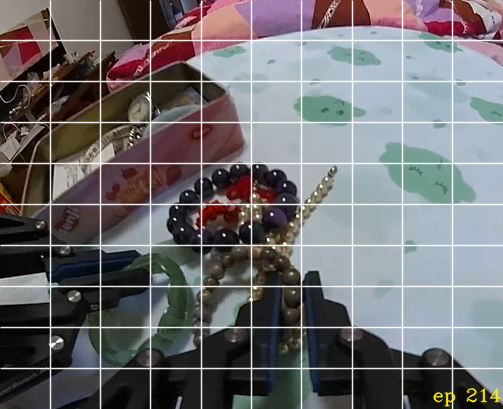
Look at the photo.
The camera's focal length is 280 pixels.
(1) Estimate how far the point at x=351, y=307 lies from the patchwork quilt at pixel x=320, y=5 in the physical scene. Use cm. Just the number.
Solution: 89.9
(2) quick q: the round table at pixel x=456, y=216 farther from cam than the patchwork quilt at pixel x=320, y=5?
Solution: no
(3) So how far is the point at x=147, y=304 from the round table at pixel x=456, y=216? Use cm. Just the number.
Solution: 19.2
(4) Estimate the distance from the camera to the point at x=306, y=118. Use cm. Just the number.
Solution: 23.0
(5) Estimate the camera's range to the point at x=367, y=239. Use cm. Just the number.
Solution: 14.3
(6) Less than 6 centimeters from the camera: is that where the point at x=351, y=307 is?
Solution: no
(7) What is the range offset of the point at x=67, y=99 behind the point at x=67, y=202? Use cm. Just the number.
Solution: 137.3
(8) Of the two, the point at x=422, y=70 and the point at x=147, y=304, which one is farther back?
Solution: point at x=422, y=70
